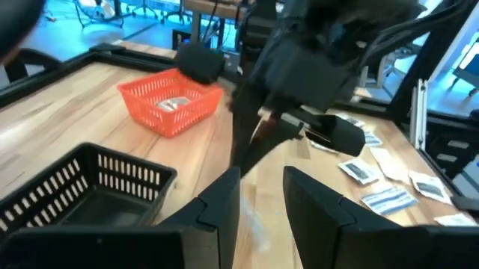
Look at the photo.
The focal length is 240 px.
1. To push the orange basket seen at column 167, row 85 off the farther of the photo's left and right edges, which side of it do I poke, right or left?
left
2. Which side of the frame, right or left, is free of the orange basket seen at column 167, row 85?
right
